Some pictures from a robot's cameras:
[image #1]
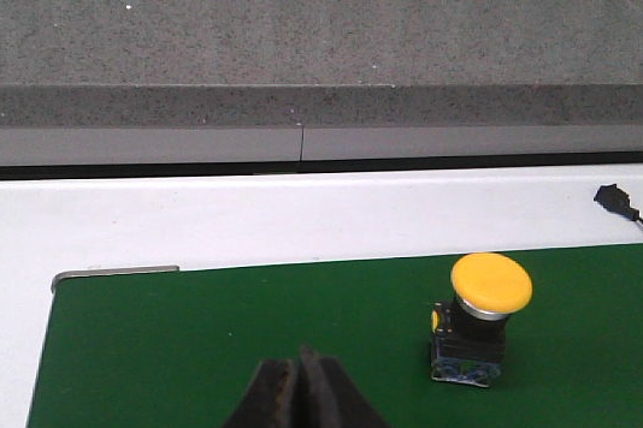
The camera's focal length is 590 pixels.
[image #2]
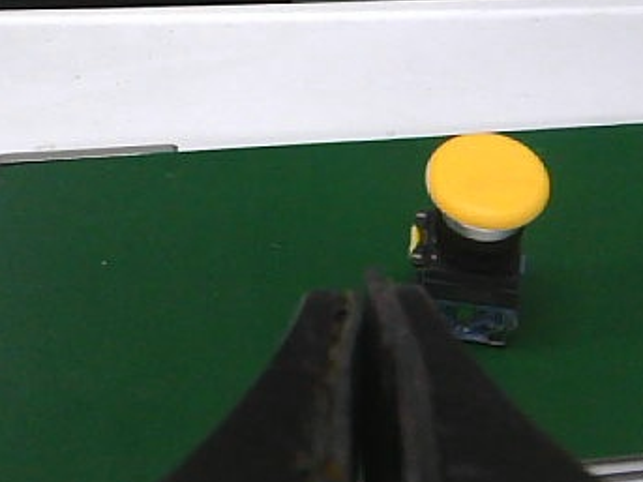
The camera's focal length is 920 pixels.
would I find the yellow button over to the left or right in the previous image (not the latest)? right
